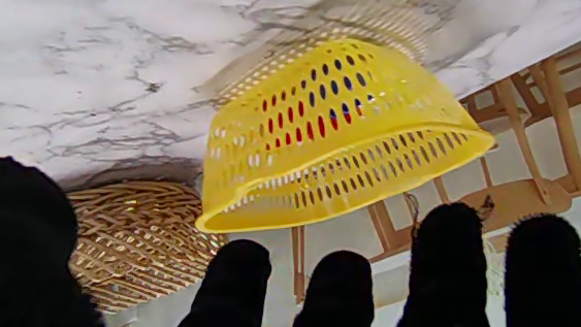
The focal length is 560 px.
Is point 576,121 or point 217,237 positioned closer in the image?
point 217,237

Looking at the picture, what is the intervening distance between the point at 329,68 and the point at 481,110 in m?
0.551

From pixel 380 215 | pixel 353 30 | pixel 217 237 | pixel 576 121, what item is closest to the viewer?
pixel 353 30

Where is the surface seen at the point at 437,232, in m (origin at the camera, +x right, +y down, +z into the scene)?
(0.033, 0.015, 0.127)

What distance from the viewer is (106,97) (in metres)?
0.295

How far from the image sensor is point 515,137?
758 millimetres

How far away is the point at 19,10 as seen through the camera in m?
0.208

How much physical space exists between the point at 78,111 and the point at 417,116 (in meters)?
0.177

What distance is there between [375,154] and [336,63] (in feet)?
0.461

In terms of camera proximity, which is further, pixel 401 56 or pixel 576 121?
pixel 576 121

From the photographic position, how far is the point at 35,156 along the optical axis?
1.112 ft

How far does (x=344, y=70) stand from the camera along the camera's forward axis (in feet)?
0.925

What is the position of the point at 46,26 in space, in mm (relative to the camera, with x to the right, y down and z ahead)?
(-97, -55, 222)

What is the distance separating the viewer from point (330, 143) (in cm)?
26.5

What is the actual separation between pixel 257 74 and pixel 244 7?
72 mm

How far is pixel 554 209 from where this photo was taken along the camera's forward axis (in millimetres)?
713

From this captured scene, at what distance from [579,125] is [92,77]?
0.667 m

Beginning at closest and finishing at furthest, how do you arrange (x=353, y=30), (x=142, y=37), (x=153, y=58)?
(x=142, y=37), (x=153, y=58), (x=353, y=30)

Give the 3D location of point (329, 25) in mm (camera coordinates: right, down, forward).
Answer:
(20, -72, 291)

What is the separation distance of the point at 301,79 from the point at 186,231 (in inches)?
7.37

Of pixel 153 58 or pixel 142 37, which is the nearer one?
pixel 142 37

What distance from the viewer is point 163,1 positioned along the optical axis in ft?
0.752

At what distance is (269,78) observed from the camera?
0.313m
